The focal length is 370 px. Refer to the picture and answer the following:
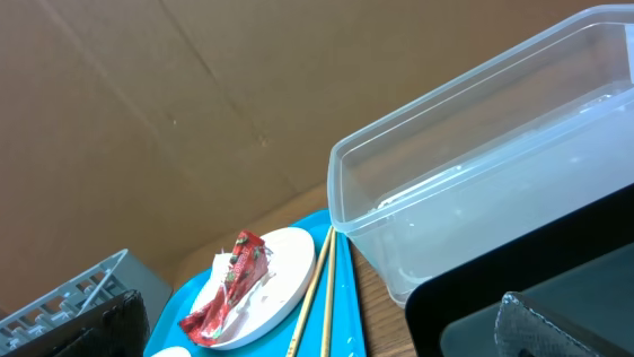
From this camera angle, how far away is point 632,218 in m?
0.252

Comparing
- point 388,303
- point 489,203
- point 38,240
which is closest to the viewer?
point 489,203

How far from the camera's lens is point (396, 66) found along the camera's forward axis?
0.560m

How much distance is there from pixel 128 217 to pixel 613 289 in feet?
2.344

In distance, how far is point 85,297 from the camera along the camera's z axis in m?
0.620

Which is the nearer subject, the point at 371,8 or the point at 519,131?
the point at 519,131

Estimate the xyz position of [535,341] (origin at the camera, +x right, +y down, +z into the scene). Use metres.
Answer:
(0.047, 0.035, 0.078)

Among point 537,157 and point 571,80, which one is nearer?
point 537,157

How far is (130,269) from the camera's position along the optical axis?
0.569 meters

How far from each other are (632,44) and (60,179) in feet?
2.731

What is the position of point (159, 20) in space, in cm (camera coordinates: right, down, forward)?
(-23.3, -23.3, 53.9)

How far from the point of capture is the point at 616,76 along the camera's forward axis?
0.379m

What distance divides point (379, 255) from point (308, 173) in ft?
1.151

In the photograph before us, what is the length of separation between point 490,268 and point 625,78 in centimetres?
27.4

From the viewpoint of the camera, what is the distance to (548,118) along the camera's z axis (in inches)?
16.54

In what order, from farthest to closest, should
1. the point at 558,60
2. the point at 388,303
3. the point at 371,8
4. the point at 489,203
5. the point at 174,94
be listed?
the point at 174,94, the point at 371,8, the point at 558,60, the point at 388,303, the point at 489,203

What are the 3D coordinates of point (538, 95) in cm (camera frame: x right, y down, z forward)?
(25.1, -9.4, 40.9)

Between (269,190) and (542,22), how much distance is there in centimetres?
50.3

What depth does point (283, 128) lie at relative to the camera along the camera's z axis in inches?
23.94

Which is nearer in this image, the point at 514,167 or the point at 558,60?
the point at 514,167

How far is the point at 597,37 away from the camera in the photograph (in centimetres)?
36.8

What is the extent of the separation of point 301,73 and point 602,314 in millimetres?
469

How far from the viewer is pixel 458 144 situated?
442mm
